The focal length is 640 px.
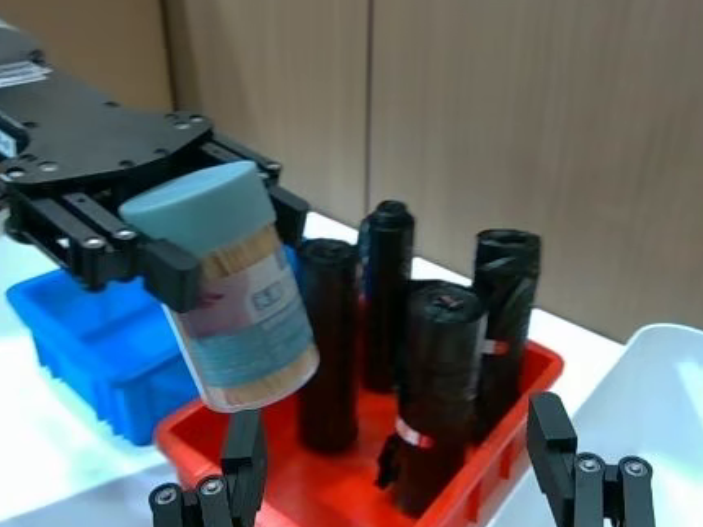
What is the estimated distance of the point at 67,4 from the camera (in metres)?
0.816

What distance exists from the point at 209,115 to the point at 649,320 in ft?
2.181

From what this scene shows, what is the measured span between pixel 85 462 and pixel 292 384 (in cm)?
30.6

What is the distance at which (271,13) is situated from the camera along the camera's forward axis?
0.776 metres

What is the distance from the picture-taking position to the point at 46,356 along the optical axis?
542 mm

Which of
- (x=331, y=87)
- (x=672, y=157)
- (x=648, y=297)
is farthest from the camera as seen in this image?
(x=331, y=87)

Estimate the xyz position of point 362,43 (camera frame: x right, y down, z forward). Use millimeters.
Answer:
(13, -242, 694)

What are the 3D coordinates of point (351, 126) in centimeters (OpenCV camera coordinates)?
(0.0, -16.2, 75.1)

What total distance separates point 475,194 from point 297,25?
30.0cm

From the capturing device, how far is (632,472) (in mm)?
137

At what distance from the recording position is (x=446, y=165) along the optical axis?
675mm

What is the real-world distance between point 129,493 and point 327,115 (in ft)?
1.576

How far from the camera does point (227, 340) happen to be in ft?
0.736

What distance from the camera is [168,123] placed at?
26.6 cm

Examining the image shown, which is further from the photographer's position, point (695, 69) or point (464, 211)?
point (464, 211)

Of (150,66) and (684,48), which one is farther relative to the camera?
(150,66)

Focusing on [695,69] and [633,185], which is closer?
[695,69]

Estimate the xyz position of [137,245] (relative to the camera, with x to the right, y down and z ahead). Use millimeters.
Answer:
(-68, -6, 208)

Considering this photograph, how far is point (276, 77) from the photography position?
81.1 centimetres

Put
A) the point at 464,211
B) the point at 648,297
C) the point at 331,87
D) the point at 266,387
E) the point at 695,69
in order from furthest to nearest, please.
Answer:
the point at 331,87
the point at 464,211
the point at 648,297
the point at 695,69
the point at 266,387

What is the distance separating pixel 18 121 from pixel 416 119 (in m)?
0.489

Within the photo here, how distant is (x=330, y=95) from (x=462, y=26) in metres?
0.206

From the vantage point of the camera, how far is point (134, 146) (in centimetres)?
24.6
